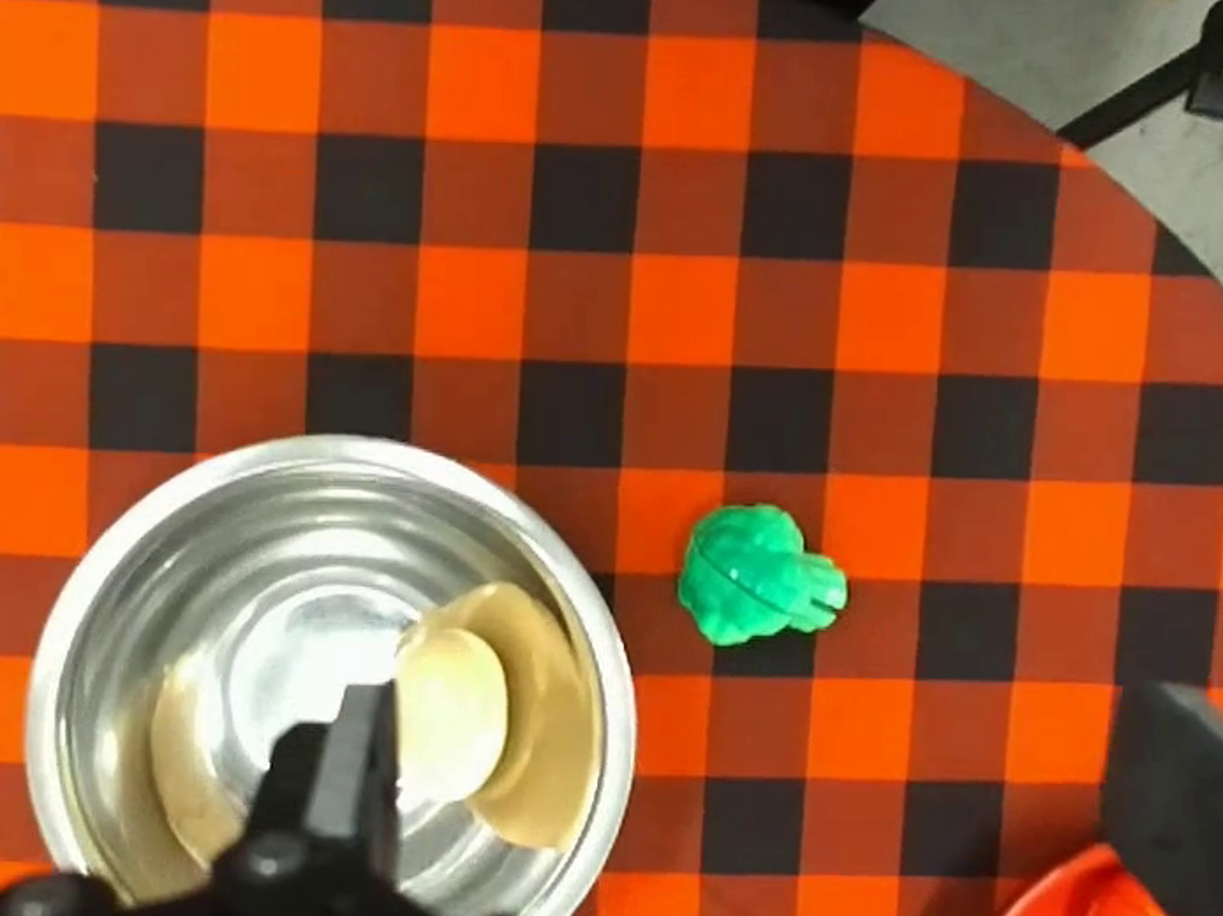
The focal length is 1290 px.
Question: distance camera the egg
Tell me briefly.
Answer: About 18.4 inches from the camera.

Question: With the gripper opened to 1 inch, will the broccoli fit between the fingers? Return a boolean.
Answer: False

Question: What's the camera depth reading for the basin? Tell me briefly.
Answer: Looks like 16.9 inches.

